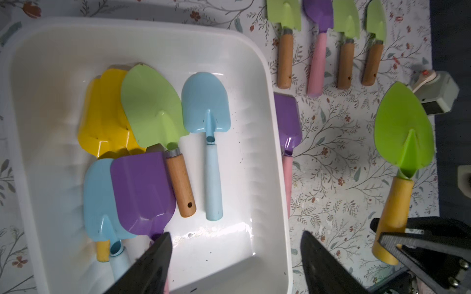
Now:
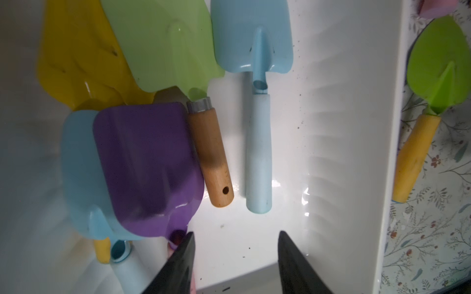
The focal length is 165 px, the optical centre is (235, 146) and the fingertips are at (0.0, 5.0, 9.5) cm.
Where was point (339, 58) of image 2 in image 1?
[259, 121]
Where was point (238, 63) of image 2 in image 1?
[196, 128]
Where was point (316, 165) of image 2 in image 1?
[253, 186]
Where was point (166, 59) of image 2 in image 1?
[155, 129]
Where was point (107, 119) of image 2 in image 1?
[118, 163]
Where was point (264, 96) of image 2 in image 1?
[212, 145]
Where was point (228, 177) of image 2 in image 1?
[191, 196]
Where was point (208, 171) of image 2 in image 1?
[178, 192]
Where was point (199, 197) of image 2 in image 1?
[172, 211]
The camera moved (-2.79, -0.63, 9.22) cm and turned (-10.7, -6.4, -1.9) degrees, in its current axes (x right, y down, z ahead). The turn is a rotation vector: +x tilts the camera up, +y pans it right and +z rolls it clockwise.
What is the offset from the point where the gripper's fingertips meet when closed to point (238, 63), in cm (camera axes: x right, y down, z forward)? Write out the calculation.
Match in image 1: (196, 128)
Lens distortion: small, but non-square pixels can throw off triangulation
Depth by eye ≈ 12.5 cm
Right of the camera ≈ 0.2 cm
Down from the camera ≈ -5.9 cm
Offset = (right, down, depth) − fingertips = (0.2, -5.9, 12.5) − (0.0, 5.0, 9.5) = (0.2, -10.9, 3.0) cm
Between the fingers? no
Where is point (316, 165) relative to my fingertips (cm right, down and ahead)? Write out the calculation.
Match in image 1: (253, 186)
Lens distortion: small
With the camera's turn undone = (253, 186) rotated by (10.7, 6.4, 1.9) degrees = (270, 156)
Shift in x = 270 − 316 = -46 px
Pixels from centre = 270 − 235 = 35 px
Depth = (focal length × move right − pixels from centre × move ahead) / shift = (165 × (-2.79) − 35 × 9.22) / (-46) = (-460.35 − 322.7) / (-46) = -783.05 / (-46) = 17.0 cm
Right of the camera ≈ 8.3 cm
Down from the camera ≈ 1.8 cm
Offset = (right, down, depth) − fingertips = (8.3, 1.8, 17.0) − (0.0, 5.0, 9.5) = (8.3, -3.2, 7.5) cm
Between the fingers? no
